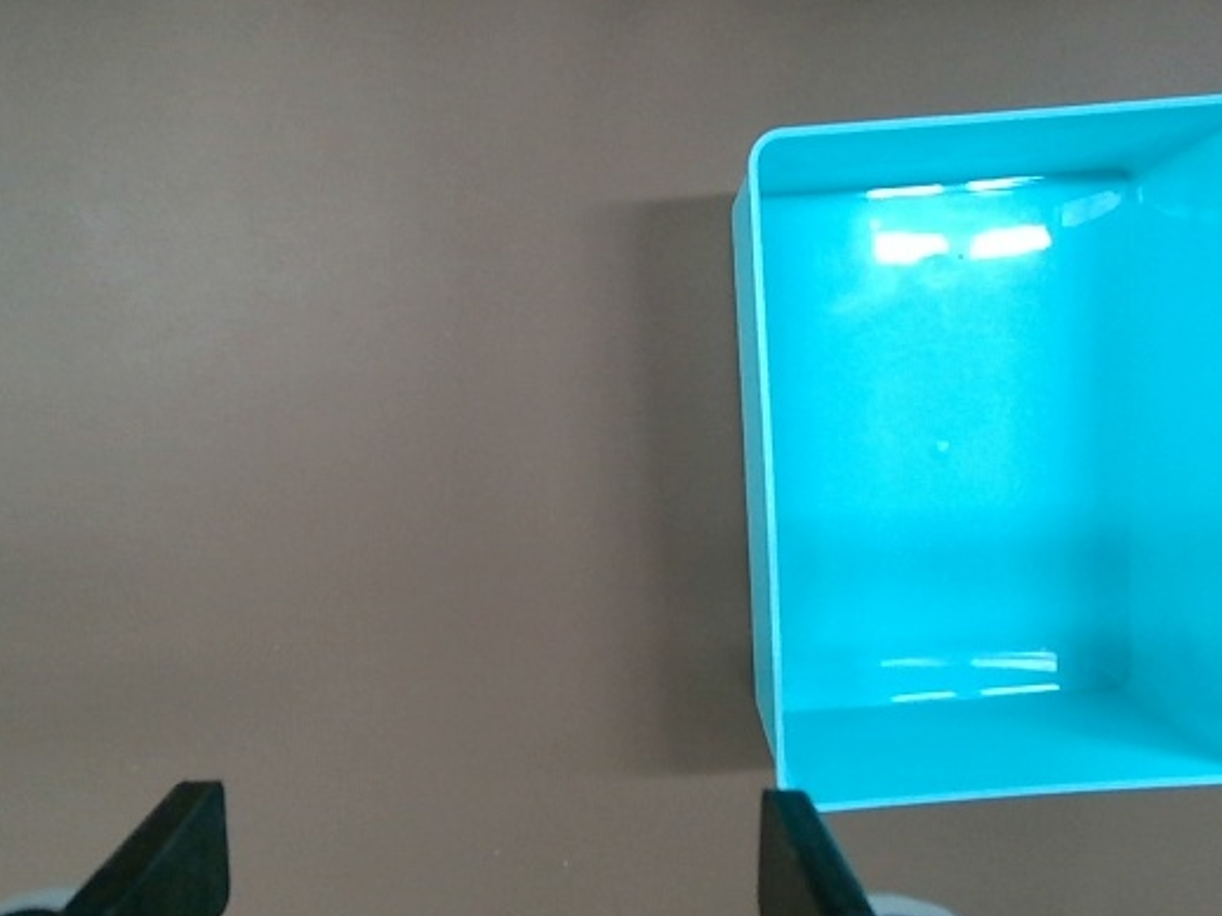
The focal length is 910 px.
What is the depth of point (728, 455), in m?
0.518
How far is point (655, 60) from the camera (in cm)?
49.2
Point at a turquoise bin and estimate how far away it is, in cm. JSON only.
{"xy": [1013, 319], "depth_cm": 50.7}
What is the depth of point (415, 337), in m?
0.511
